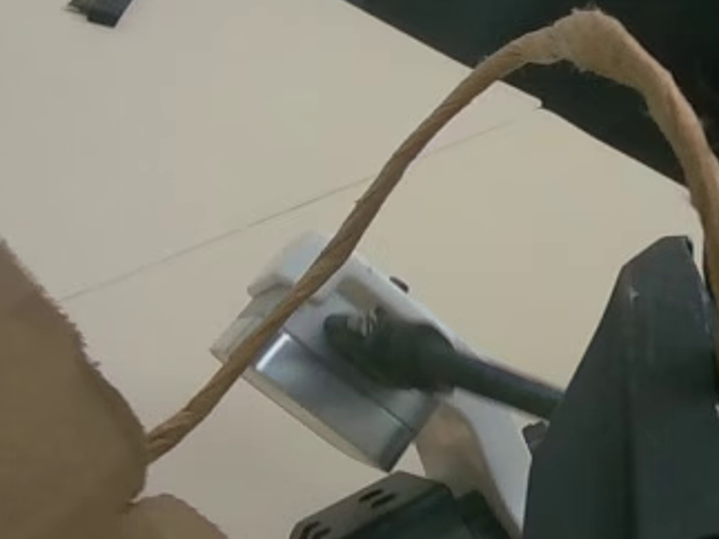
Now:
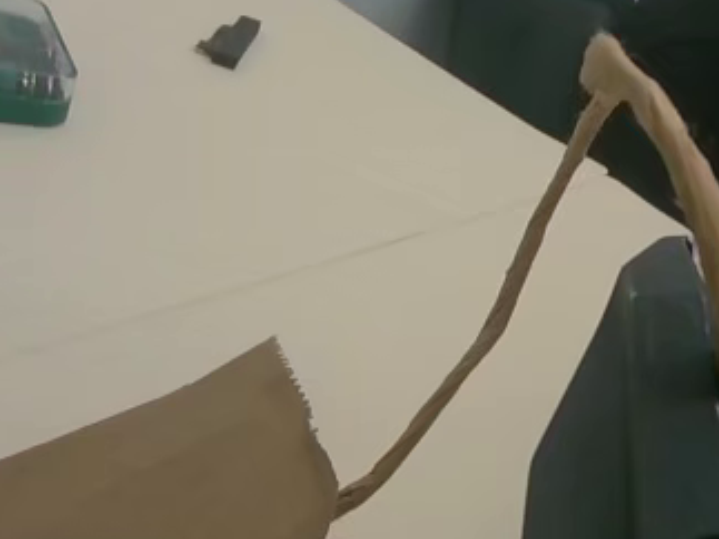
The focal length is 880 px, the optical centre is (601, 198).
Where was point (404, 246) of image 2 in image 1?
[316, 207]
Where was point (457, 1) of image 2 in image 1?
out of view
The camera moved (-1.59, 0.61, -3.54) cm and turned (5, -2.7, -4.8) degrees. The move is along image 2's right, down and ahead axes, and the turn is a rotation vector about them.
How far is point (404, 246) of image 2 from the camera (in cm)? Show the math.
In image 1: (316, 207)
Lens distortion: small
Corrected for the turn = (316, 207) rotated by (-5, 2.7, 4.8) degrees = (357, 261)
Shift in x = 357 − 404 = -47 px
Pixels from centre = 357 − 601 = -244 px
Depth = (focal length × move right − pixels from centre × move ahead) / shift = (880 × (-1.59) − (-244) × (-3.54)) / (-47) = (-1399.2 − 863.76) / (-47) = -2262.96 / (-47) = 48.1 cm
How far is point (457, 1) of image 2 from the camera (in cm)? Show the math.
In image 1: out of view, so can't triangulate
Estimated depth ≈ 100.4 cm
